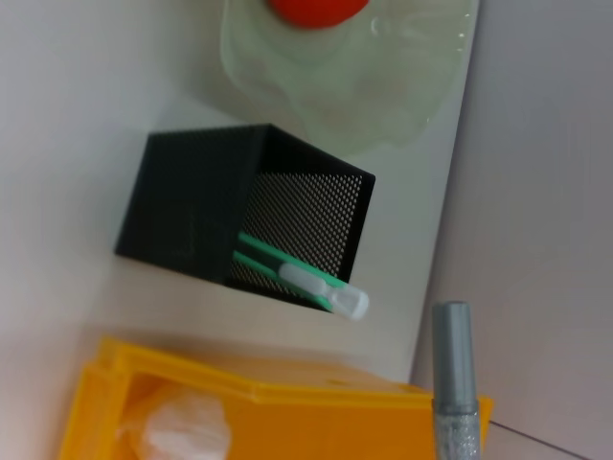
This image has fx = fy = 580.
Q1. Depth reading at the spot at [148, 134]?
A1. 32.4 cm.

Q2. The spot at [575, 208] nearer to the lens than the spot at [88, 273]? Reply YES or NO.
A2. NO.

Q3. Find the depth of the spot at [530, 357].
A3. 43.2 cm.

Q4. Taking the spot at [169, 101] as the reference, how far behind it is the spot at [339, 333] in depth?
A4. 10.7 cm.

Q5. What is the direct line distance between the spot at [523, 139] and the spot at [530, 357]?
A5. 16.8 cm.

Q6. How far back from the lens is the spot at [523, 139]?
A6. 46.0 cm.

